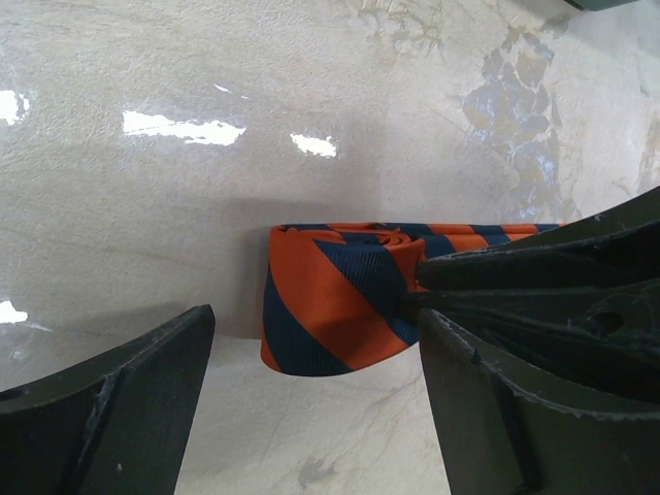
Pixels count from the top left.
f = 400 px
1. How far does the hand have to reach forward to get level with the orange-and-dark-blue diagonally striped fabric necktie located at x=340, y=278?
0.7 cm
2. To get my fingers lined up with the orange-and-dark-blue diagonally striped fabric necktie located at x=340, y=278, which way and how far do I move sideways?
Right: 1.0 cm
